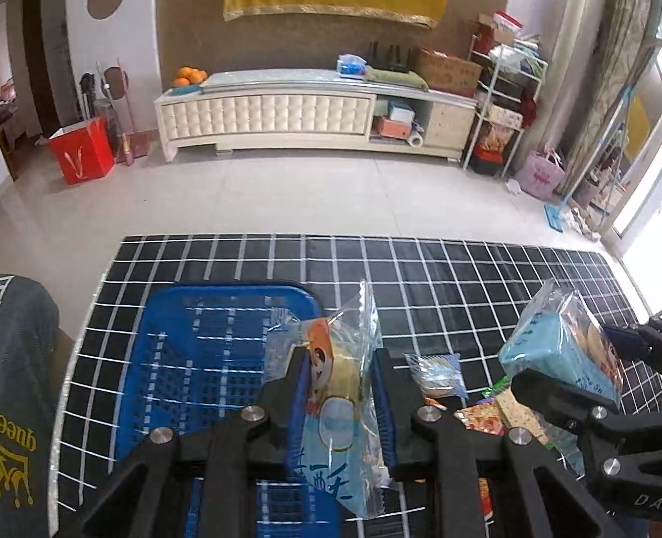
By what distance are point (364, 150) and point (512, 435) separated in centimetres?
175.6

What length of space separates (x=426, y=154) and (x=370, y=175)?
17.13 inches

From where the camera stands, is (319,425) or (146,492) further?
(319,425)

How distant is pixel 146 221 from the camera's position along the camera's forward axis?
1177 mm

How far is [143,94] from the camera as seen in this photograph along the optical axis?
143.4cm

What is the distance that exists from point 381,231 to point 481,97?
104.0cm

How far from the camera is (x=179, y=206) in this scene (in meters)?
1.247

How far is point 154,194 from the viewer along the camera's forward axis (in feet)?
4.269

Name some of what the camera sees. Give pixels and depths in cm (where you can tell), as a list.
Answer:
- blue plastic basket (216,350): 36.0 cm
- grey folded garment (8,390)

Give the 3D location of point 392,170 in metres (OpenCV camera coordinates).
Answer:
(0.325, -0.526, 1.539)

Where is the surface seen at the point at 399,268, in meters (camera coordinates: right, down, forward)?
(0.113, -0.001, 0.491)

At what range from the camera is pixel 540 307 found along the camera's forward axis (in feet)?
0.399

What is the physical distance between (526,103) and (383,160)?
0.942m

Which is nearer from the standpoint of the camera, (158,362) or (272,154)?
(158,362)

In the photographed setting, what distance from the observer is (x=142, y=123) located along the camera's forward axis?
62.16 inches

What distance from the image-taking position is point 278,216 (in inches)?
48.51

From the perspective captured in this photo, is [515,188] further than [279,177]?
Yes

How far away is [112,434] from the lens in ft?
0.886
